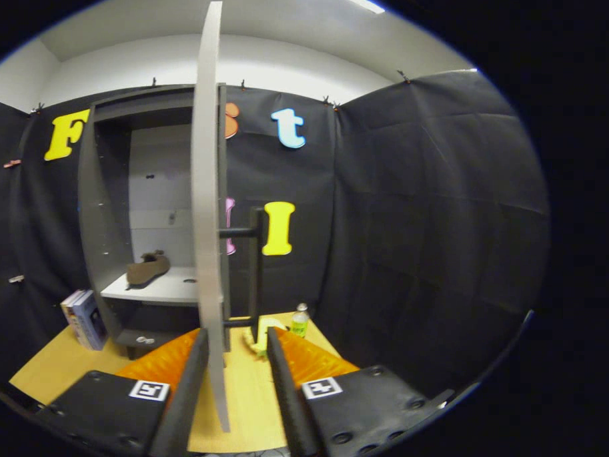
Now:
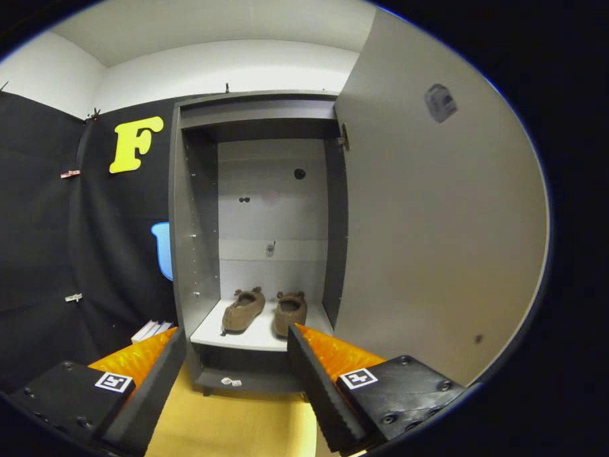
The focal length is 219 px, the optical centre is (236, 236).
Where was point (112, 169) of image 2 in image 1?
[47, 157]
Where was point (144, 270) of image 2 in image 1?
[71, 246]
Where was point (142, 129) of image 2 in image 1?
[75, 121]
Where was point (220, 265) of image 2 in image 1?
[131, 234]
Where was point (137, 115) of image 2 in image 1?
[73, 108]
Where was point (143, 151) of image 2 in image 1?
[74, 140]
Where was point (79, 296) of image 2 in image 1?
[21, 277]
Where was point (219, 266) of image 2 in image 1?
[131, 235]
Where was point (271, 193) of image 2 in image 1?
[172, 170]
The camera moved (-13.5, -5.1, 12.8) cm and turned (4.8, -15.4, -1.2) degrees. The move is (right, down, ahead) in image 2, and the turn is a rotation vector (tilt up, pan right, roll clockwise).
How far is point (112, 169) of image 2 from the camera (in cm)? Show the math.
Match in image 1: (47, 157)
Lens distortion: too large to triangulate
Depth by eye ≈ 87.9 cm
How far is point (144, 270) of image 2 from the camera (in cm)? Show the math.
Match in image 1: (71, 246)
Lens distortion: too large to triangulate
Depth by eye ≈ 91.8 cm
